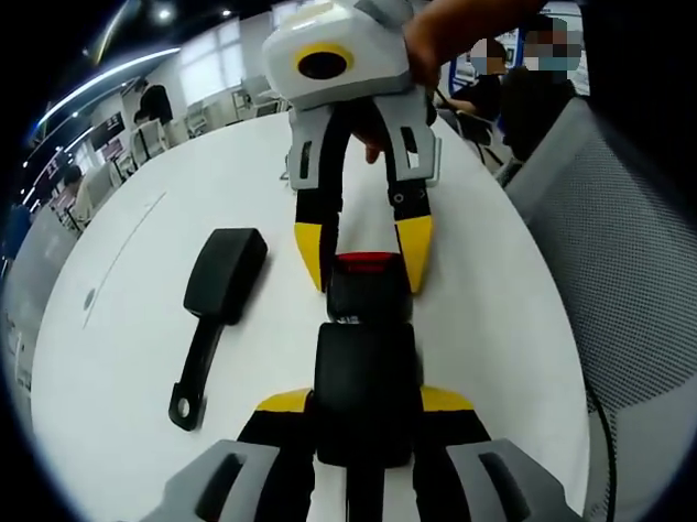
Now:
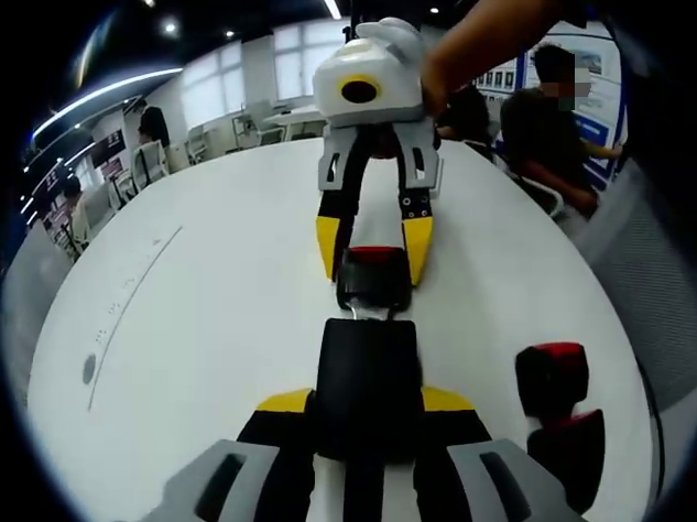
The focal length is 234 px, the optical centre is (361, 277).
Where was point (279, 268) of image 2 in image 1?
[218, 208]
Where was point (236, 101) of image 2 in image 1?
[235, 76]
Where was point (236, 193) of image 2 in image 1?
[210, 161]
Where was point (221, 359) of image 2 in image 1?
[170, 265]
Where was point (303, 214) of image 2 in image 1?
[248, 171]
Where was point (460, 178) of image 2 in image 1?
hidden
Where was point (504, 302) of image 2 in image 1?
[373, 222]
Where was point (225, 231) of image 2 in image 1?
[194, 189]
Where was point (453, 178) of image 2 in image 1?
hidden
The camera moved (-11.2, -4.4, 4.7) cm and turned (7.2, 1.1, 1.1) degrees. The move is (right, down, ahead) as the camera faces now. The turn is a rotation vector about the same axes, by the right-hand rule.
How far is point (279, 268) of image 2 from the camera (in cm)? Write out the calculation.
Same point in image 1: (218, 208)
Lens distortion: too large to triangulate
Estimated depth ≈ 20.2 cm
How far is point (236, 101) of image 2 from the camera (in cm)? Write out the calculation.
Same point in image 1: (235, 76)
Lens distortion: too large to triangulate
Estimated depth ≈ 267.1 cm
